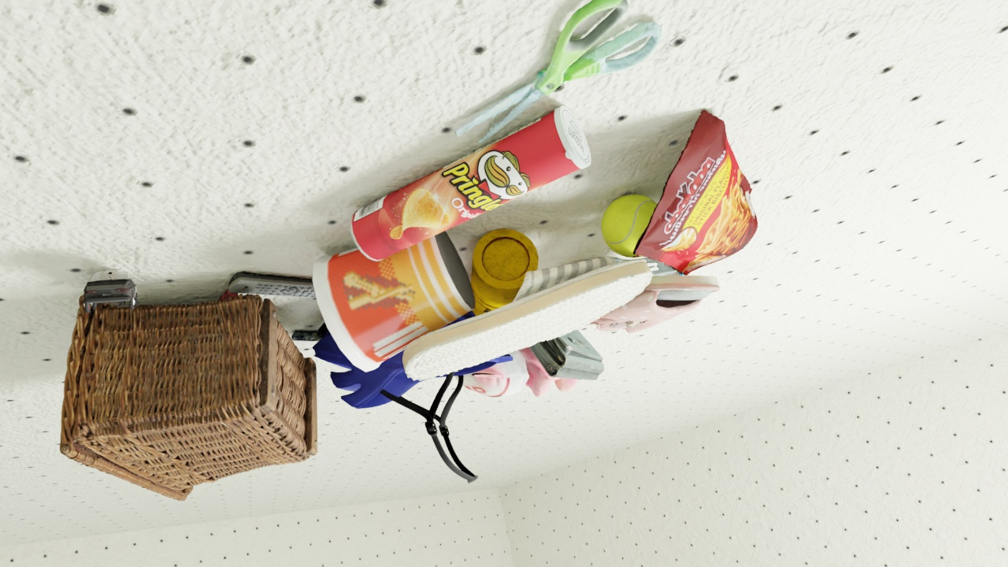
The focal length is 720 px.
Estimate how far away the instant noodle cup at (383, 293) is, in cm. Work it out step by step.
Edge pixels: (324, 324), (463, 264)
Physical span ≈ 15.0 cm
Span in pixels = sqrt((463 - 324)^2 + (324 - 264)^2) = 151 px
Depth = focal length * physical span / span in pixels = 720 * 15.0 / 151 = 71.5 cm
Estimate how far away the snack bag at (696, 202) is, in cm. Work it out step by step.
Edge pixels: (720, 119), (657, 261)
Physical span ≈ 15.3 cm
Span in pixels = sqrt((720 - 657)^2 + (261 - 119)^2) = 155 px
Depth = focal length * physical span / span in pixels = 720 * 15.3 / 155 = 71.1 cm
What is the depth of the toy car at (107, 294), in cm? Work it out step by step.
Edge pixels: (84, 291), (136, 291)
Physical span ≈ 4.8 cm
Span in pixels = 136 - 84 = 52 px
Depth = focal length * physical span / span in pixels = 720 * 4.8 / 52 = 66.5 cm
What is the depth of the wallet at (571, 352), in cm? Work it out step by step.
Edge pixels: (534, 355), (600, 355)
Physical span ≈ 9.9 cm
Span in pixels = 600 - 534 = 66 px
Depth = focal length * physical span / span in pixels = 720 * 9.9 / 66 = 108.0 cm
